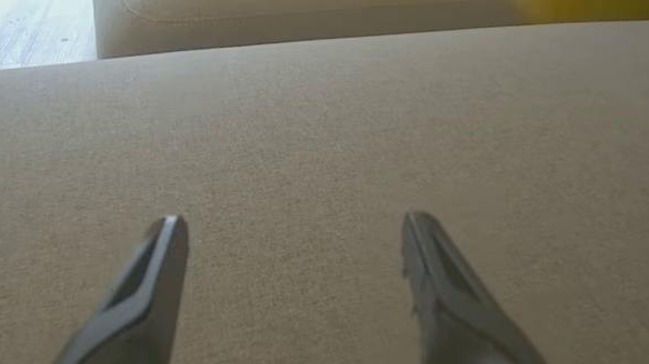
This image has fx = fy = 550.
Operator: Who's closer to the camera, pixel (238, 9) or pixel (207, 266)?
Robot: pixel (207, 266)
Operator: Distance between pixel (238, 9) and pixel (20, 59) please
In cm, please. Digits only.
Robot: 89.2
Operator: Let me check the distance from pixel (356, 363) to pixel (207, 266). In cm, please. Digits only.
Robot: 7.5
Operator: Which is closest to the camera between pixel (356, 363) and pixel (496, 143)?
Robot: pixel (356, 363)
Operator: Could you tell me how far apart pixel (496, 143) and pixel (91, 128) really are (cm)? Digits only.
Robot: 24.2
Operator: depth check: pixel (91, 128) vs pixel (466, 92), which is farther
Robot: pixel (466, 92)
Operator: what depth is pixel (20, 59) at
In cm, please. Digits only.
Robot: 126.2
